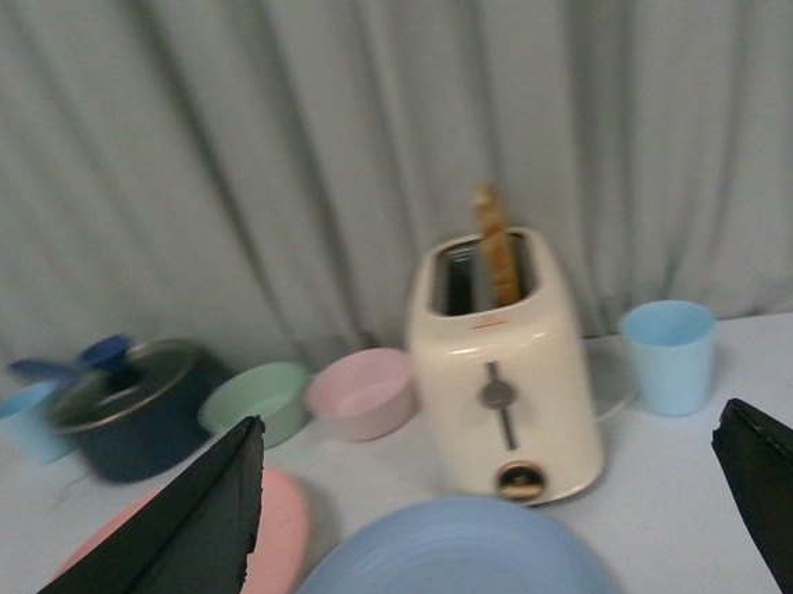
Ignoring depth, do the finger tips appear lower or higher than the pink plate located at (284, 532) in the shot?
higher
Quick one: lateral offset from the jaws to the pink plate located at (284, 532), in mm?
left 128 mm
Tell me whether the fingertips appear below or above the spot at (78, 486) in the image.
above
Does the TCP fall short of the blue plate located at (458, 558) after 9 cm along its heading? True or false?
true
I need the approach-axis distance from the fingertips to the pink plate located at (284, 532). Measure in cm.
23.4 cm
